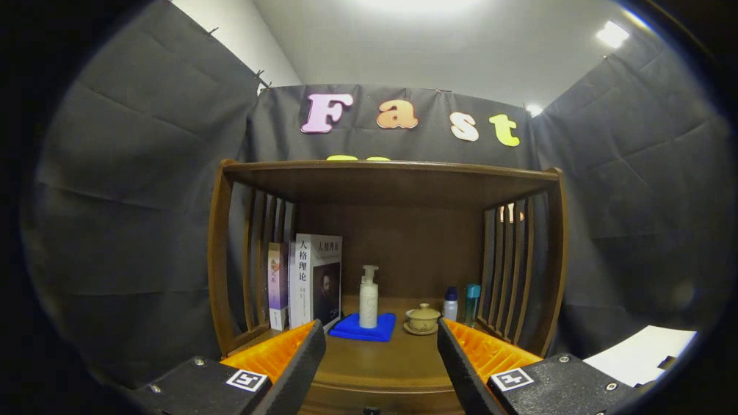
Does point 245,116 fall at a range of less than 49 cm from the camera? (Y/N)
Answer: N
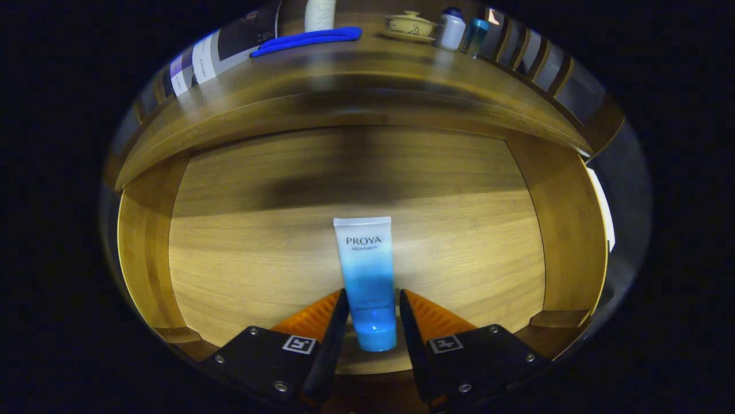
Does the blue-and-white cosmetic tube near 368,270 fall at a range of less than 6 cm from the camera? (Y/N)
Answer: N
